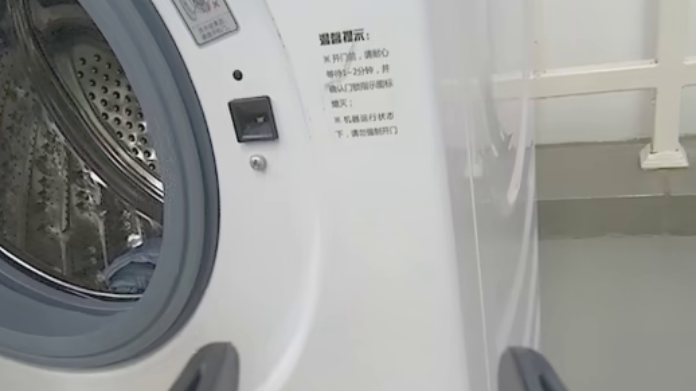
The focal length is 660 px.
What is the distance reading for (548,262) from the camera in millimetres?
990

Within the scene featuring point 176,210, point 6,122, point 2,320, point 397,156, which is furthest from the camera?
point 6,122

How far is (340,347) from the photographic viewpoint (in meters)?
0.345

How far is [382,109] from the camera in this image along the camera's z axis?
11.16 inches

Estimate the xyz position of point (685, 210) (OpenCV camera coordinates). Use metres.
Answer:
(0.501, 0.024, 0.970)

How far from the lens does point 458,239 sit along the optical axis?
31.1 centimetres

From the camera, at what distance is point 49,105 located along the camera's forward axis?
716 millimetres

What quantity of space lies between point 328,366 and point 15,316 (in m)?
0.271

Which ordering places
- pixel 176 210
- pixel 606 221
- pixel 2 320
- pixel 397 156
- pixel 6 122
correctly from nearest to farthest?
pixel 397 156, pixel 176 210, pixel 2 320, pixel 6 122, pixel 606 221

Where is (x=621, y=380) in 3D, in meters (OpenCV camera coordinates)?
(0.316, 0.215, 0.739)

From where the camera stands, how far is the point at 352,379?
353 millimetres

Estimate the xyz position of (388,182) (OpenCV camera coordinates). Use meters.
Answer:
(0.019, -0.005, 0.297)

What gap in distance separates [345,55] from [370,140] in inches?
1.48

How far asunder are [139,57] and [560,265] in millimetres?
795

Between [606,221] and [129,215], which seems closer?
[129,215]

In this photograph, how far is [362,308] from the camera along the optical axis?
33.0 cm

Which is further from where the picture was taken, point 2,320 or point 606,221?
point 606,221

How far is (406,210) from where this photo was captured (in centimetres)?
30.0

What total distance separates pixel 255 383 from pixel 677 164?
2.936ft

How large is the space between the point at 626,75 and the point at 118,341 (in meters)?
0.866

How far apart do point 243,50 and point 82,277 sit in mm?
357

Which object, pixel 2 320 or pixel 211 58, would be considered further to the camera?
pixel 2 320

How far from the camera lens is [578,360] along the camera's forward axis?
2.566ft
